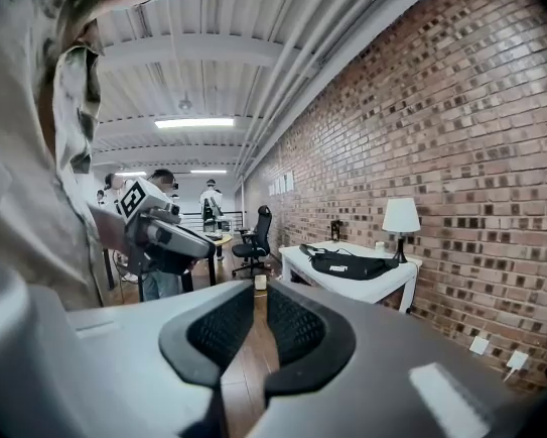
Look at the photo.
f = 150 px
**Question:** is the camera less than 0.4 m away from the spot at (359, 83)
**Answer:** Nope

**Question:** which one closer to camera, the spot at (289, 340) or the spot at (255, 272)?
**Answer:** The spot at (289, 340), by the look of it.

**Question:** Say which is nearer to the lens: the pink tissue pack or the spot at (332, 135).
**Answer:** I don't see a pink tissue pack.

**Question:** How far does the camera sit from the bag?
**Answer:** Looks like 0.70 m.

